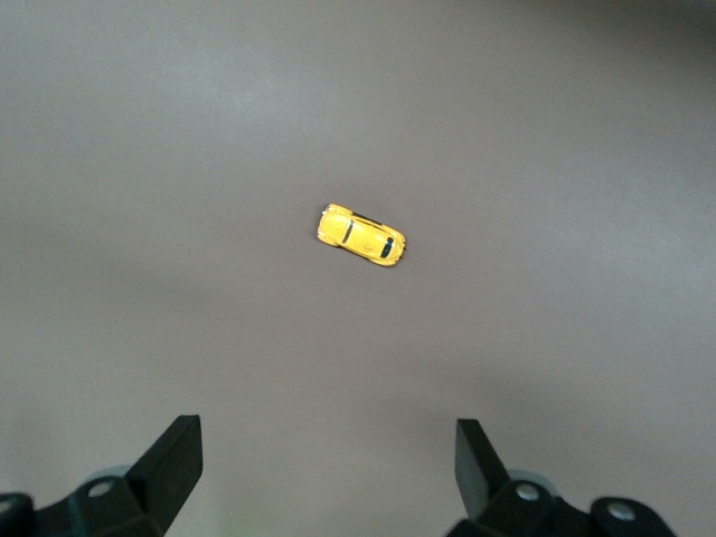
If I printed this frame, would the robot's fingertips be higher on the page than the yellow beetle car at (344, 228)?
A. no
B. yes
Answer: A
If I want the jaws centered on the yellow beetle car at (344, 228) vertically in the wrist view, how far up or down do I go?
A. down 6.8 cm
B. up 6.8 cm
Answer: B
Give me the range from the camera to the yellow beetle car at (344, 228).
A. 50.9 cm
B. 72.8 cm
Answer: A
